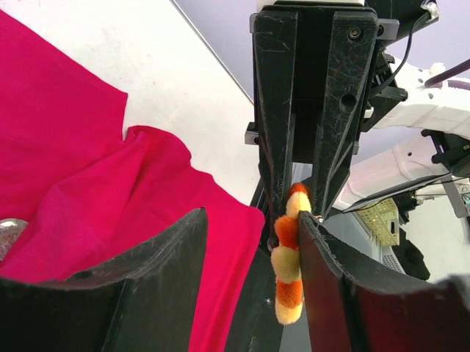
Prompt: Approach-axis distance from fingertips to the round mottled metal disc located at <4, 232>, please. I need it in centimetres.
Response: 6.8 centimetres.

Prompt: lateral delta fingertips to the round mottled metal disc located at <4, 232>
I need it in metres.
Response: Left 0.246 metres.

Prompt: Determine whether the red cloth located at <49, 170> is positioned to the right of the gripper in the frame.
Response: No.

